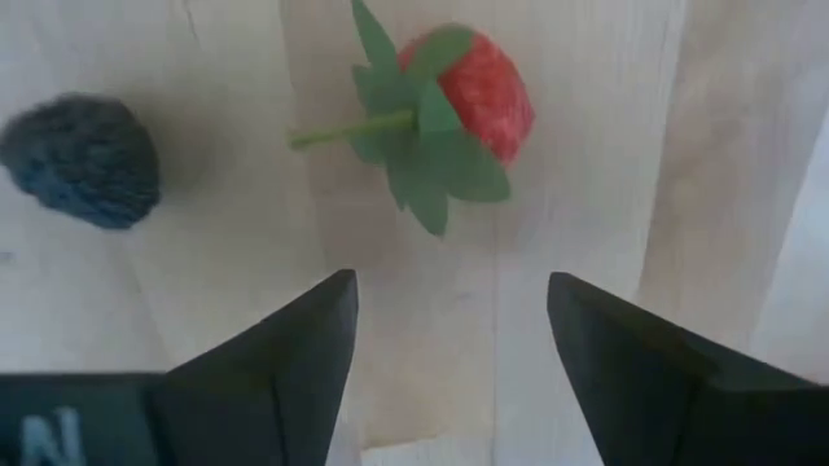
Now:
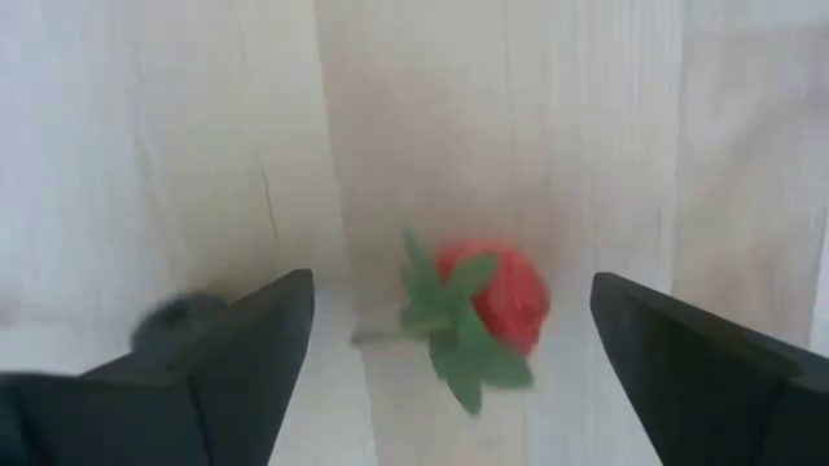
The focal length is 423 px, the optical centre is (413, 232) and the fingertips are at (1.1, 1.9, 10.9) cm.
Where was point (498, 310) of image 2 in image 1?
[471, 99]
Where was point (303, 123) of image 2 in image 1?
out of view
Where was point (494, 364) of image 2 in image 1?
[465, 167]
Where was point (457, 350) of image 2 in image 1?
[420, 153]
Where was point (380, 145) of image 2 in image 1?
out of view
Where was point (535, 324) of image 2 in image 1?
[515, 126]
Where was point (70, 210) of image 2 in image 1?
out of view
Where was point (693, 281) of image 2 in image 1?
[692, 115]
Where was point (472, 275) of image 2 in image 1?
[440, 54]
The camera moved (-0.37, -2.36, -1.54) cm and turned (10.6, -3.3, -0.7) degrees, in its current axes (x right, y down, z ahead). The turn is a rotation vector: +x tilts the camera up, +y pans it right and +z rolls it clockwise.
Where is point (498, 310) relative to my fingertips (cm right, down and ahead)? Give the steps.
In image 1: (471, 99)
Lens distortion: small
With the camera's turn undone = (471, 99) rotated by (-10.6, 3.3, 0.7) degrees = (494, 181)
Parallax in y = 181 - 310 = -129 px
Pixels from centre = 181 - 232 = -51 px
Depth = (focal length · move down - pixels from centre · move ahead) / parallax = (423 · (-2.36) - (-51) · (-1.54)) / (-129) = (-998.28 - 78.54) / (-129) = -1076.82 / (-129) = 8.3 cm
Right of the camera = (x - centre x) · depth / focal length = (498 - 413) · 8.3 / 423 = 1.7 cm
Down from the camera = (y - centre y) · depth / focal length = (310 - 232) · 8.3 / 423 = 1.5 cm
Offset = (right, down, depth) - fingertips = (1.7, 1.5, 8.3) - (1.1, 1.9, 10.9) = (0.6, -0.4, -2.6) cm
If I closed now, would that point be between the fingertips? maybe
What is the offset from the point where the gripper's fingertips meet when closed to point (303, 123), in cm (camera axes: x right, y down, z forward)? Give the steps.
In image 1: out of view, so can't triangulate
Depth ≈ 10.4 cm
Right of the camera = (x - centre x) · depth / focal length = (303 - 413) · 10.4 / 423 = -2.7 cm
Down from the camera = (y - centre y) · depth / focal length = (123 - 232) · 10.4 / 423 = -2.7 cm
Offset = (right, down, depth) - fingertips = (-2.7, -2.7, 10.4) - (1.1, 1.9, 10.9) = (-3.8, -4.6, -0.5) cm
If I closed now, would that point be between the fingertips? no
